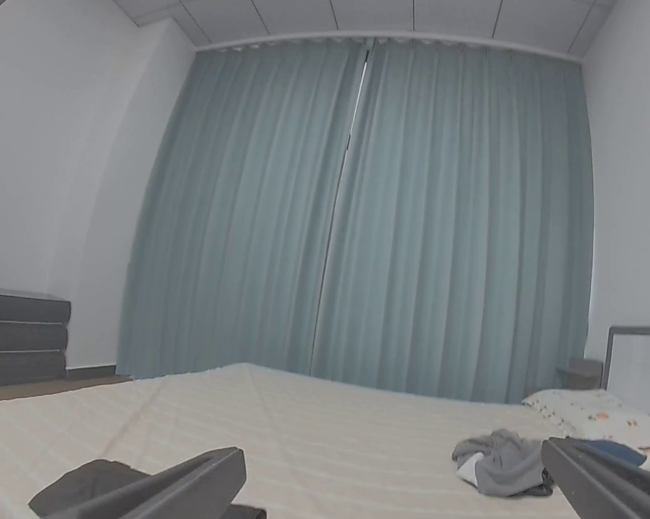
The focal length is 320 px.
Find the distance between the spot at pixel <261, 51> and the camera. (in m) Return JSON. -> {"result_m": 2.60}
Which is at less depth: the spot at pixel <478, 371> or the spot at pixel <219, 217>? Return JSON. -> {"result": "spot at pixel <478, 371>"}
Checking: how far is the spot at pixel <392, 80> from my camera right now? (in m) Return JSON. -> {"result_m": 2.19}
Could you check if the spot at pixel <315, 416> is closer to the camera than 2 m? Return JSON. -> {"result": true}
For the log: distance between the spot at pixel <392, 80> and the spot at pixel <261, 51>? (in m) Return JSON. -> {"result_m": 1.23}
